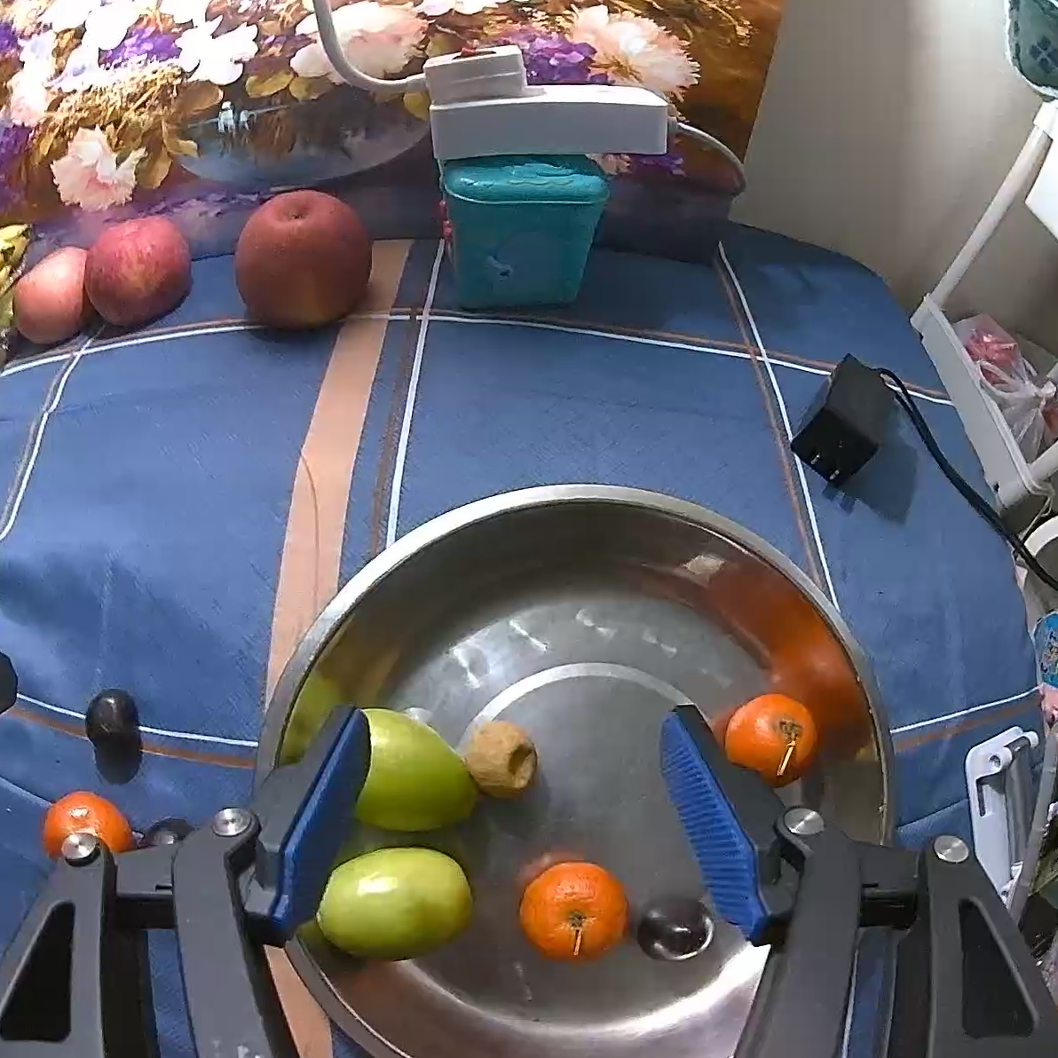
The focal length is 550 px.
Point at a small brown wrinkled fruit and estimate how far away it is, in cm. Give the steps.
Position in the image: (501, 760)
Endpoints: (474, 780), (529, 739)
Apparent span = √((529 - 474)² + (780 - 739)²) = 69 px
True span ≈ 2.3 cm
Depth = focal length · true span / apparent span = 550 · 2.3 / 69 = 18.3 cm
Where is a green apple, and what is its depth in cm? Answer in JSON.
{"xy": [392, 904], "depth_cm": 13.9}
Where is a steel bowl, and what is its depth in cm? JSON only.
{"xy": [565, 611], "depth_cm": 21.6}
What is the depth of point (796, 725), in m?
0.174
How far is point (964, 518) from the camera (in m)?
0.260
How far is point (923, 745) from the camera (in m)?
0.203
